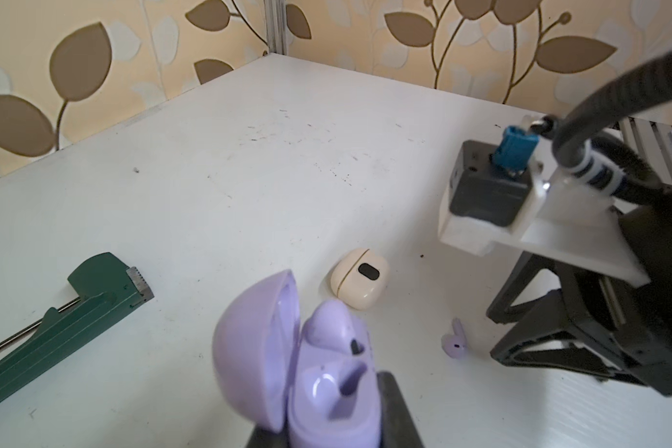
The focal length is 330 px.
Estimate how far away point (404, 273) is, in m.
0.30
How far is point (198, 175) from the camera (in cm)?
40.7
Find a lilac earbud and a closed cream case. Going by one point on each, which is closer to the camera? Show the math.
Lilac earbud: pixel (331, 323), depth ≈ 8.6 cm
Closed cream case: pixel (360, 277), depth ≈ 27.2 cm
Comparison: 8.6 < 27.2
Closer: lilac earbud
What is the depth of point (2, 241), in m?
0.32
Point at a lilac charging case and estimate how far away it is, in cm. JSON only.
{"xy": [325, 398], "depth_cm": 7.4}
